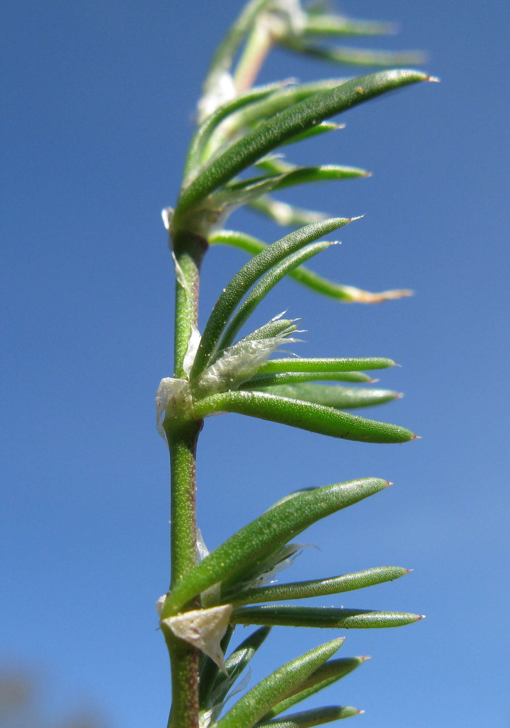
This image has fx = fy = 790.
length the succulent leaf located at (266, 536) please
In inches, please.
Approximately 0.5 in.

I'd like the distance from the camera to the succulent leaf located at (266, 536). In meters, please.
0.041 m, roughly.

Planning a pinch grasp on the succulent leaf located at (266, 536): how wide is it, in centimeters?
I'd say 0.2 cm.

